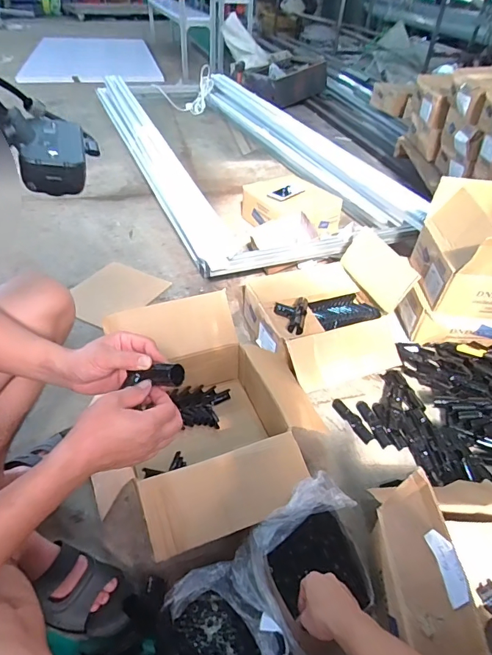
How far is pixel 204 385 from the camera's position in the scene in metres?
1.05

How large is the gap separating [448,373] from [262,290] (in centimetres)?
57.6

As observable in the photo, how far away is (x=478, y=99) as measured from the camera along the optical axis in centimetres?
151.3

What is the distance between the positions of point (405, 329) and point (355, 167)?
92.0 cm

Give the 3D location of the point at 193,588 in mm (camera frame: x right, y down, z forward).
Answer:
(-88, 440, 719)

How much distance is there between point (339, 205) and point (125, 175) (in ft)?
3.52

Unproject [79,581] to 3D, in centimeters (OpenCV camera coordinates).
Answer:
(-27.5, 42.0, 70.4)

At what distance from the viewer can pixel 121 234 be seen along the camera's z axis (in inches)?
65.19

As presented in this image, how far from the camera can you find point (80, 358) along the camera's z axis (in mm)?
582

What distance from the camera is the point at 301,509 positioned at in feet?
2.40

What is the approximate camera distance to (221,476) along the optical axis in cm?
76.0

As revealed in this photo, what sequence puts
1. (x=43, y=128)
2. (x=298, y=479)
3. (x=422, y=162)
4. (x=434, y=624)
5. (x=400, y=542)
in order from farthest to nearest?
1. (x=422, y=162)
2. (x=298, y=479)
3. (x=400, y=542)
4. (x=434, y=624)
5. (x=43, y=128)

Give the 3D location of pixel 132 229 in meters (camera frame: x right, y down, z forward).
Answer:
(-0.452, -0.391, 1.690)

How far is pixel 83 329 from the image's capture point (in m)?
1.25

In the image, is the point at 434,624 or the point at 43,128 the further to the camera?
the point at 434,624

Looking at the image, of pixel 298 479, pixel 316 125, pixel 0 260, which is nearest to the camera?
pixel 298 479

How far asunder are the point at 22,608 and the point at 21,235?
141.2 centimetres

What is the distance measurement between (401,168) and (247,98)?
1.04 m

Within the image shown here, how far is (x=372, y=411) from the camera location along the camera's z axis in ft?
3.37

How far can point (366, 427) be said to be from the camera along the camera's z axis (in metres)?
1.00

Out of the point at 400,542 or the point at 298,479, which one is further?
the point at 298,479

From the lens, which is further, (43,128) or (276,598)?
(276,598)

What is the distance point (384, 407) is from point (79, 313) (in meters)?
0.94
